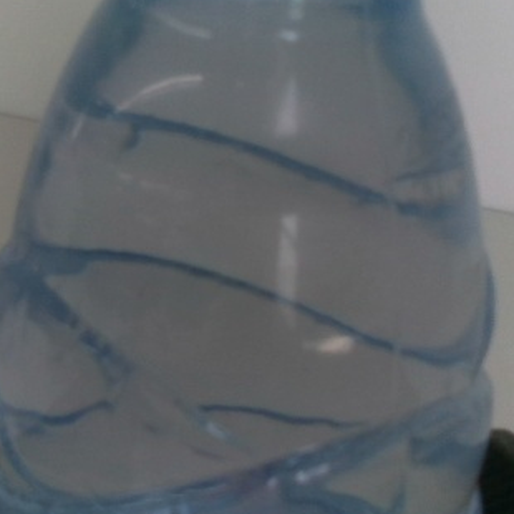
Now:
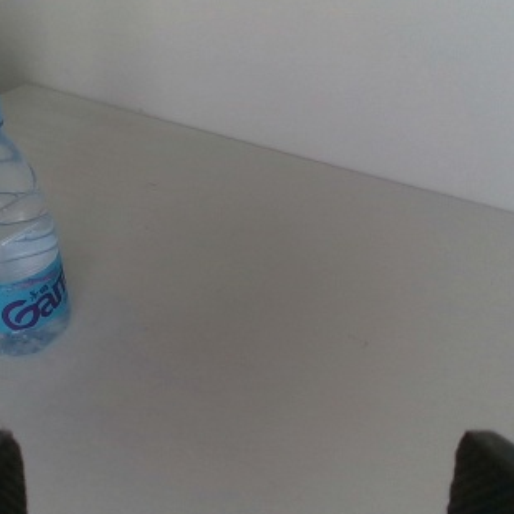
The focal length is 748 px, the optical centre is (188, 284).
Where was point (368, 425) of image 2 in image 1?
out of view
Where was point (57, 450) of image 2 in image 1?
out of view
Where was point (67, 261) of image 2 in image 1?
out of view
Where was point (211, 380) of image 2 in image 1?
out of view
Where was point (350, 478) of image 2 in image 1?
out of view
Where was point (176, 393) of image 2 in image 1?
out of view
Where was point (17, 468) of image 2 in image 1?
on the gripper
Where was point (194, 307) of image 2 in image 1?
out of view
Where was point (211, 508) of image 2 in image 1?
out of view
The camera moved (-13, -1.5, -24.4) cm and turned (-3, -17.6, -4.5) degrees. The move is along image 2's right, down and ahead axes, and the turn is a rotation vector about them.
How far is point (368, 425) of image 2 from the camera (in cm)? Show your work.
In image 1: out of view, so can't triangulate
Depth: about 42.1 cm
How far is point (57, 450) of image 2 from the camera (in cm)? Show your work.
In image 1: out of view, so can't triangulate
Depth: about 41.6 cm
